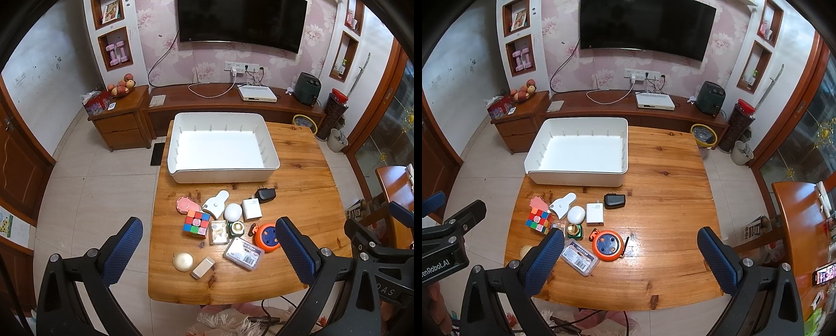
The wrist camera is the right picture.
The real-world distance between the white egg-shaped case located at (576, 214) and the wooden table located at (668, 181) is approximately 297 mm.
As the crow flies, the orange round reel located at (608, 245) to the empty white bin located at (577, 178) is 195 mm.
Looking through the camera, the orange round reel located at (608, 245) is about 352 mm away.
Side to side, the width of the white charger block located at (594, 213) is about 46 mm.
